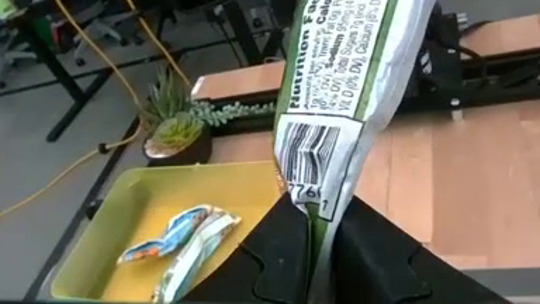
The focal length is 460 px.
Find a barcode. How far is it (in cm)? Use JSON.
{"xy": [308, 152], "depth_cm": 9.2}
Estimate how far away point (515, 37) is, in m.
0.610
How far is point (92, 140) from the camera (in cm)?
274.3
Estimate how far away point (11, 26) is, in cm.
236.3
